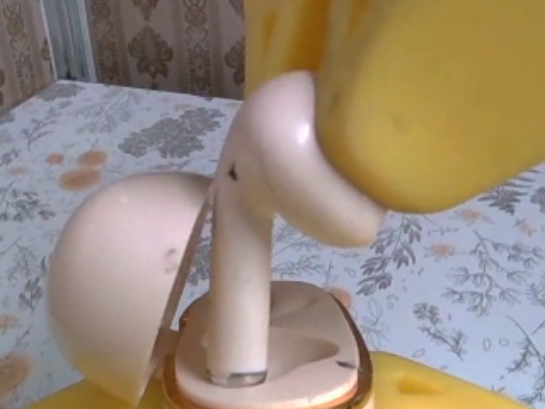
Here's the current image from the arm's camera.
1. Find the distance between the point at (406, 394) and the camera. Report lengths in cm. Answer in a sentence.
The point at (406, 394) sits about 8.3 cm away.
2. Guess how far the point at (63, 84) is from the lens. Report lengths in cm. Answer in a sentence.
I'd say 82.8 cm.
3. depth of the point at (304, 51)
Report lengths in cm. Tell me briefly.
Depth: 6.9 cm.
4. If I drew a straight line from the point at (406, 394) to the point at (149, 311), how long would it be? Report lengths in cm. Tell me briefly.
3.5 cm
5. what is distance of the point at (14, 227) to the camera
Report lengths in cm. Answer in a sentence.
The depth is 56.1 cm.
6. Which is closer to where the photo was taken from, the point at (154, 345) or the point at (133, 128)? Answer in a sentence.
That would be the point at (154, 345).
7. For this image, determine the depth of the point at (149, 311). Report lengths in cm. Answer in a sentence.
The depth is 6.7 cm.
